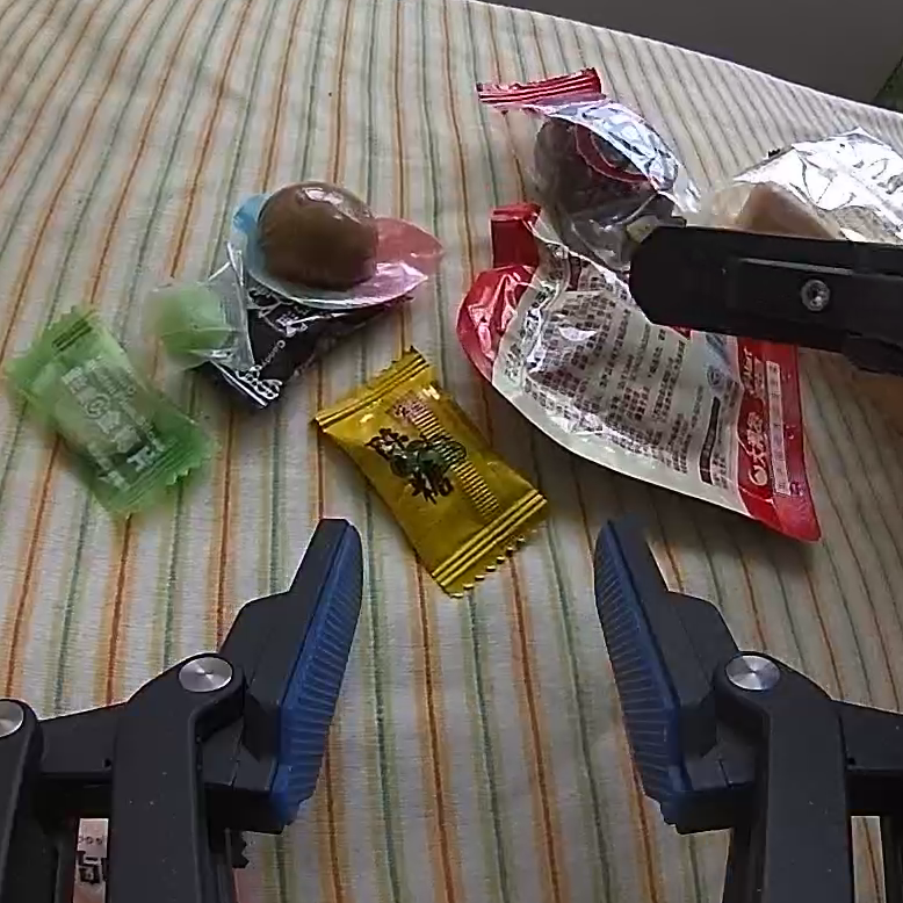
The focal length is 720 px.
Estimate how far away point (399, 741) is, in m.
0.11
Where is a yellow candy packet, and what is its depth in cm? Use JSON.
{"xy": [456, 497], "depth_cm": 13.5}
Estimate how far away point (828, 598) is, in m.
0.15
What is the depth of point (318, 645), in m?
0.09
